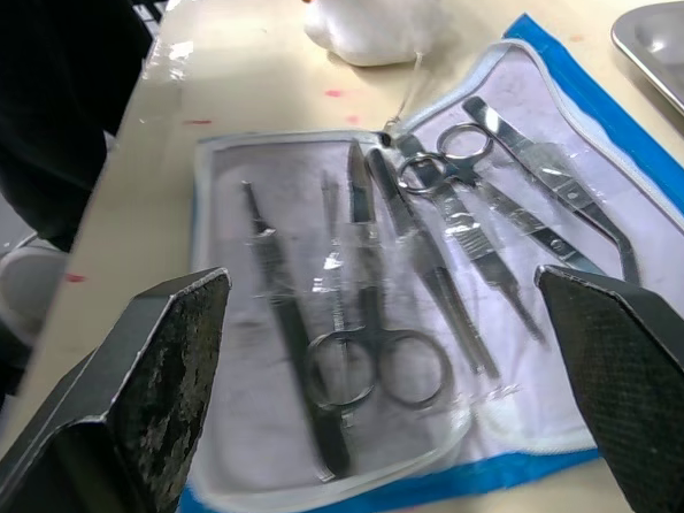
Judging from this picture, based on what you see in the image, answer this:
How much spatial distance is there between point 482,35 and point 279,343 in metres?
0.25

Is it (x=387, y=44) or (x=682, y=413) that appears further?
(x=387, y=44)

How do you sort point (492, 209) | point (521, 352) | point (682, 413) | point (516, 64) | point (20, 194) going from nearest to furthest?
1. point (682, 413)
2. point (521, 352)
3. point (492, 209)
4. point (516, 64)
5. point (20, 194)

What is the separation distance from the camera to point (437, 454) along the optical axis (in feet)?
0.43

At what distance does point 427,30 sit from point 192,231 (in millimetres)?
193

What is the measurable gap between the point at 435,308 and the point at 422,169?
0.242 feet

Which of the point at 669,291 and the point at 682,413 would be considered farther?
the point at 669,291

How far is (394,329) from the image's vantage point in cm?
15.7

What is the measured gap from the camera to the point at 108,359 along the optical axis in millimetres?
62

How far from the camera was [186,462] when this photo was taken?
0.244ft

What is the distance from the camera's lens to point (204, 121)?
0.26m

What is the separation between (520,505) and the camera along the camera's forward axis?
0.404 ft

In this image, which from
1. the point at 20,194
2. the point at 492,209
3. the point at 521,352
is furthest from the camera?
the point at 20,194

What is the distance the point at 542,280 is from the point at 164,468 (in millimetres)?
83

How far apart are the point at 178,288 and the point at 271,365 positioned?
81 mm

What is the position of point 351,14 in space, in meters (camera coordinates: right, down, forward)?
(0.005, -0.148, 0.273)

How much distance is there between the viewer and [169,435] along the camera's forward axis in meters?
0.07

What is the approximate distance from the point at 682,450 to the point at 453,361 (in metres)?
0.09

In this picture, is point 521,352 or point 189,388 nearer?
point 189,388

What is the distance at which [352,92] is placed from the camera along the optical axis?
261mm

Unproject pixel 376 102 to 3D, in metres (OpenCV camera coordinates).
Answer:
(0.019, -0.085, 0.250)

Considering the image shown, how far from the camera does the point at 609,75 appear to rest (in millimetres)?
249

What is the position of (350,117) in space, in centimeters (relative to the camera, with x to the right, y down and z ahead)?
(0.4, -7.5, 24.4)
